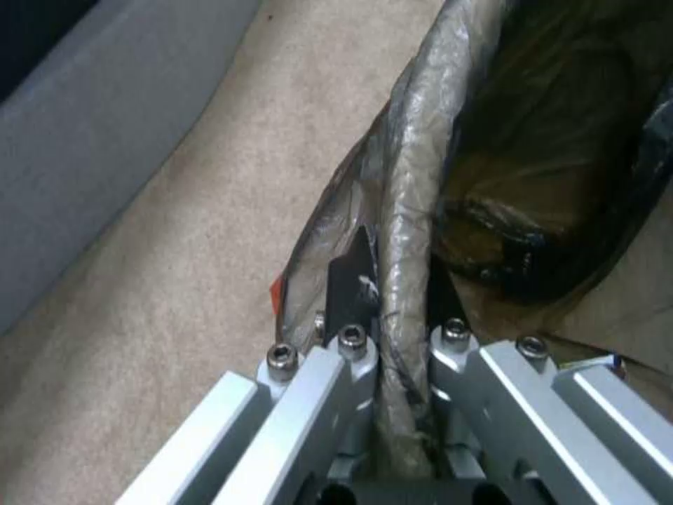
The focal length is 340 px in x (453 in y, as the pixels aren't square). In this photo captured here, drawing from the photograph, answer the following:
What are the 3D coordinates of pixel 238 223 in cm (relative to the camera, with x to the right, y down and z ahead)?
(-14.8, -3.5, 51.7)

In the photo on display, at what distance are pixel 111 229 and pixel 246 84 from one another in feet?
0.976

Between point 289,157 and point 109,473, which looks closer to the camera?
point 109,473

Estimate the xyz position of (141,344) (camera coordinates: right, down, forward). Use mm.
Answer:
(-255, 88, 446)

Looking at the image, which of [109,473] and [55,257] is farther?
[55,257]

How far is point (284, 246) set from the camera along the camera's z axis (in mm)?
499

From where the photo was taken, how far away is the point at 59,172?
1.366 ft

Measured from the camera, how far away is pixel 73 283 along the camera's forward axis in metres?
0.485

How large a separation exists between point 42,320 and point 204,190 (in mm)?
255

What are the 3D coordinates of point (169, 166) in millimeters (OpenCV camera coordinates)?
(-277, -110, 566)

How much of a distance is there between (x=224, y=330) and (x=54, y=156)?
0.836 ft

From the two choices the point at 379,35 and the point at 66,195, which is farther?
the point at 379,35

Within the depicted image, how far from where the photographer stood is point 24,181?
0.384 metres

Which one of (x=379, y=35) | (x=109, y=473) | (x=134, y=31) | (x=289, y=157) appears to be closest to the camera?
(x=109, y=473)

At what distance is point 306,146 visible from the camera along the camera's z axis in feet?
1.877

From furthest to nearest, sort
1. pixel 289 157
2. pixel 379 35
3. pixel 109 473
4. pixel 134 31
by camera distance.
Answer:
pixel 379 35
pixel 289 157
pixel 134 31
pixel 109 473

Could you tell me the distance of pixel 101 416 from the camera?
415mm

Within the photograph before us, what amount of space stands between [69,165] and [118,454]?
0.274m

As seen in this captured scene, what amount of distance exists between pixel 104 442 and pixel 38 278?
19.7 cm

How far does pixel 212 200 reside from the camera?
21.09 inches

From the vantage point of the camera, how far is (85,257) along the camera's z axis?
50.2 cm

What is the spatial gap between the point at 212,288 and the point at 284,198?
148 mm

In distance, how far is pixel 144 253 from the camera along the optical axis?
0.502 meters
